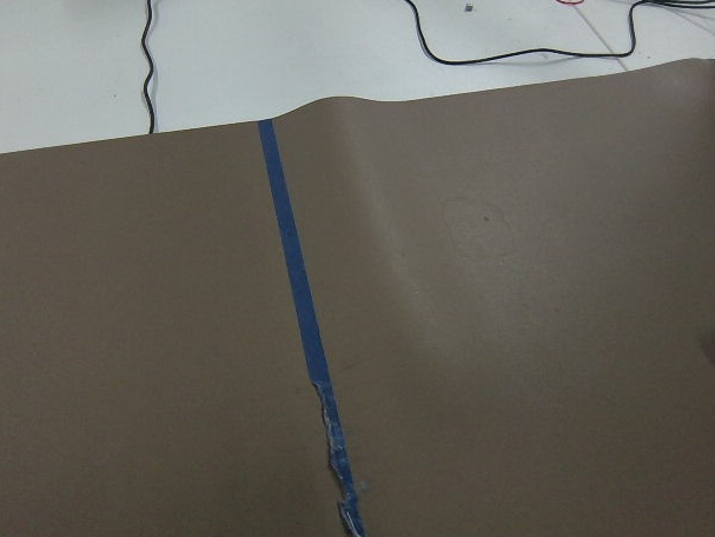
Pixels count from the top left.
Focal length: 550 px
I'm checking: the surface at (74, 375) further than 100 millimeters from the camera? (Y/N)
Y

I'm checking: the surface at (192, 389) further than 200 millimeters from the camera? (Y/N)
Y

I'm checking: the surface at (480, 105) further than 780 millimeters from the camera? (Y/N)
N

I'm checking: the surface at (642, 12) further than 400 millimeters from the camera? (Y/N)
Y

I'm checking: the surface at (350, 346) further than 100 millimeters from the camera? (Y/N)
Y

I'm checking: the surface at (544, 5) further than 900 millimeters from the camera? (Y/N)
N

